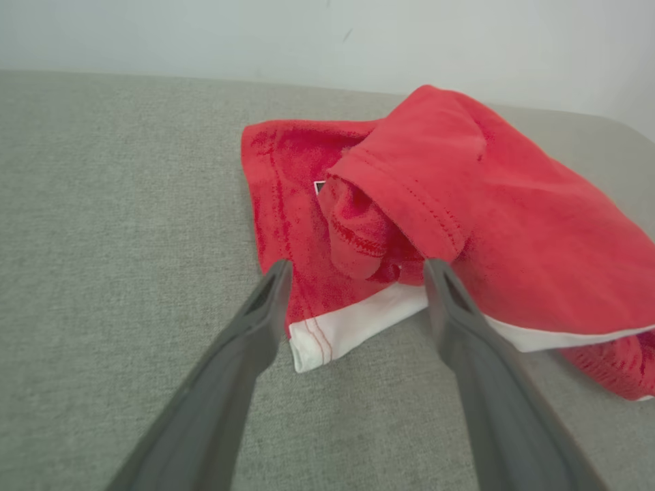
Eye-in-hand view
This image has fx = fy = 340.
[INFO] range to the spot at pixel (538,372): 0.184 m.
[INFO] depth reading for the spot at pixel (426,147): 0.140 m.
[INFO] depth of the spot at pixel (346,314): 0.174 m.
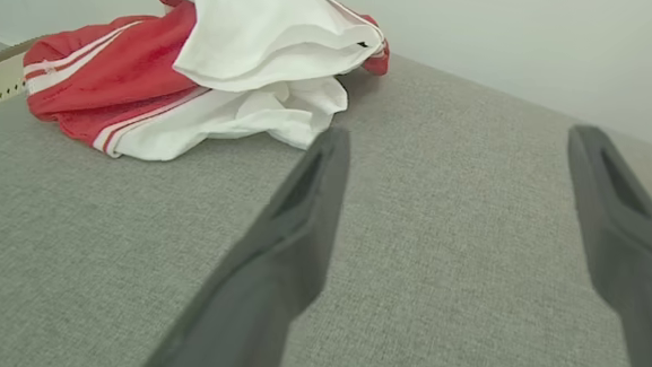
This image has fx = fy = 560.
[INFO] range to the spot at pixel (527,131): 0.419 m.
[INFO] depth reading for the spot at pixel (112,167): 0.341 m.
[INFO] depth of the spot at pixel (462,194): 0.343 m.
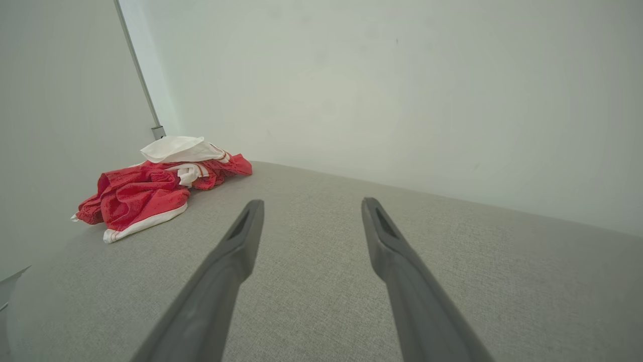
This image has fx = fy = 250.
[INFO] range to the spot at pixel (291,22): 0.612 m.
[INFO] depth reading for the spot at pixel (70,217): 0.826 m.
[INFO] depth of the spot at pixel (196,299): 0.064 m.
